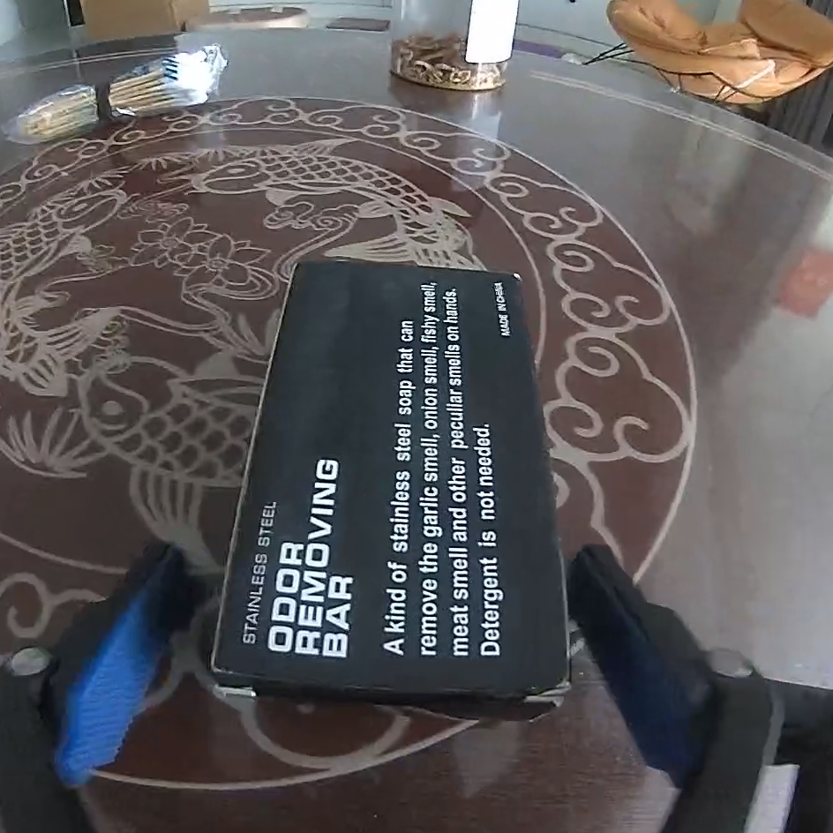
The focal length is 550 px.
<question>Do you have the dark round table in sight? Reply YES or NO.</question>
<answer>YES</answer>
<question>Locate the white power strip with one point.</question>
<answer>not in frame</answer>
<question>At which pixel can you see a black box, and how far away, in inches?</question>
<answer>(x=401, y=468), 4.3 inches</answer>
